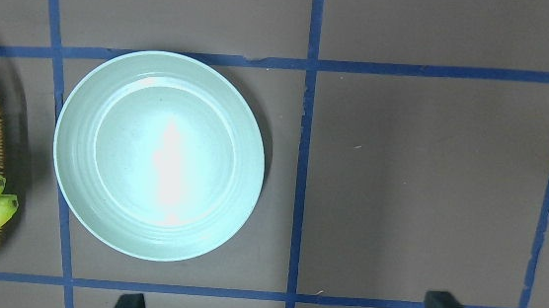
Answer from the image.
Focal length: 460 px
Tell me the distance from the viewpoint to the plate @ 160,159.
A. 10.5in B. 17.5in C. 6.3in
B

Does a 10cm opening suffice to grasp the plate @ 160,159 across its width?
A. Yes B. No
B

